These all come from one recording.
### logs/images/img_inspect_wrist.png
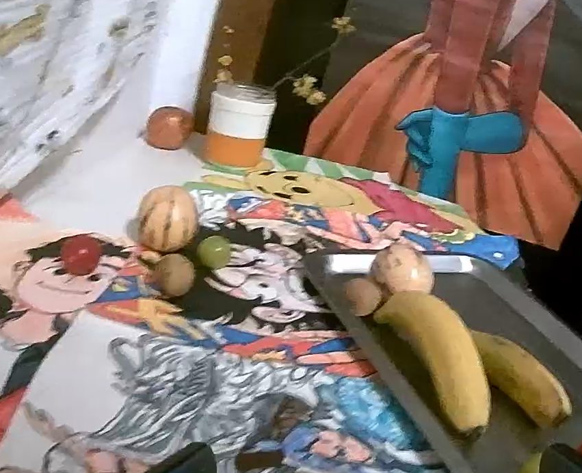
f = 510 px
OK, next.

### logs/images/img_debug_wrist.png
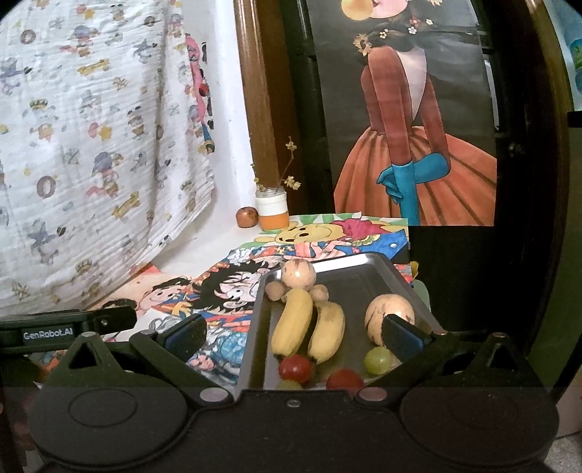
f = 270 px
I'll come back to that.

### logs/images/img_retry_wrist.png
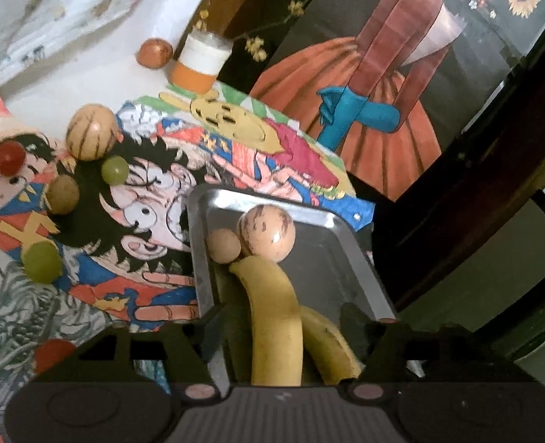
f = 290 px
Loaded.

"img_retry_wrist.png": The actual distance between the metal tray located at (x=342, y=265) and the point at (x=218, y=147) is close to 20.5 centimeters.
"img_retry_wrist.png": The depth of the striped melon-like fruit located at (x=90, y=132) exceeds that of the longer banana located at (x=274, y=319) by 3.2 centimeters.
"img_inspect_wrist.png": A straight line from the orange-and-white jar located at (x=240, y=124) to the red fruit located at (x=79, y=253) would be 35.4 centimeters long.
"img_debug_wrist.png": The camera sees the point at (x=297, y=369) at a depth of 22.3 centimeters.
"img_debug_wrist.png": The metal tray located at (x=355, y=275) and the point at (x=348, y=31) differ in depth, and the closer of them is the metal tray located at (x=355, y=275).
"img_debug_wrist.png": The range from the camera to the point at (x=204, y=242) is 69.5 centimeters.
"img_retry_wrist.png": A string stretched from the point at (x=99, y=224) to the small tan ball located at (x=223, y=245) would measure 10.2 centimeters.
